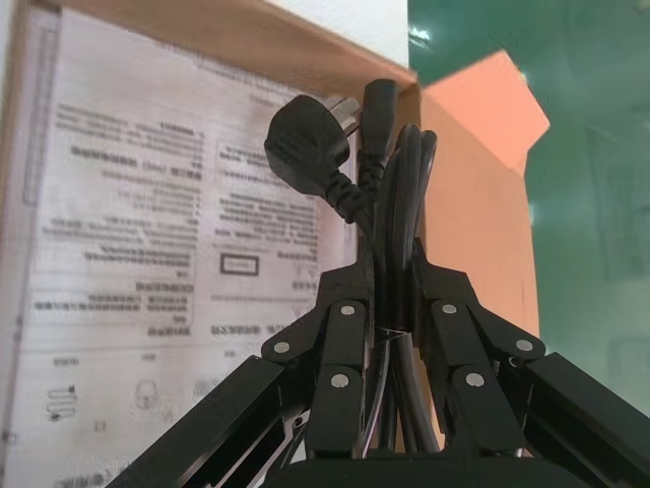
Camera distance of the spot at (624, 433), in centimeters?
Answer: Maybe 7.1 cm.
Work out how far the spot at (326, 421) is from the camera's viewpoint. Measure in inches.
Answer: I'd say 3.0 in.
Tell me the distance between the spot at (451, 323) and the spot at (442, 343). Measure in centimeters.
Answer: 0.9 cm
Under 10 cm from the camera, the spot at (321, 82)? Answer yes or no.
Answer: no
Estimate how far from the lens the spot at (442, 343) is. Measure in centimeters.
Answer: Depth: 9.4 cm.
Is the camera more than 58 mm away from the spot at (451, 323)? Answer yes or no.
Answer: yes
